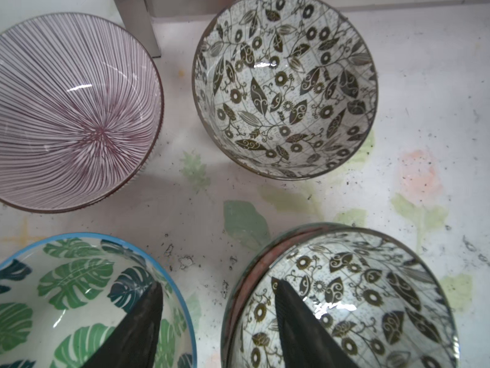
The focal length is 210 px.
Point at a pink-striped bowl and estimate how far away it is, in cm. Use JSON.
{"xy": [59, 108], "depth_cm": 15.4}
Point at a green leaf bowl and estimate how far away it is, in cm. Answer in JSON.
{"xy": [45, 309], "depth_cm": 13.5}
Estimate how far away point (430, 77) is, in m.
0.200
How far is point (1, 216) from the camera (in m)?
0.162
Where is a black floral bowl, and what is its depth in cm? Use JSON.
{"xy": [284, 81], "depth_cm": 17.4}
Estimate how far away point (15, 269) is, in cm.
11.0
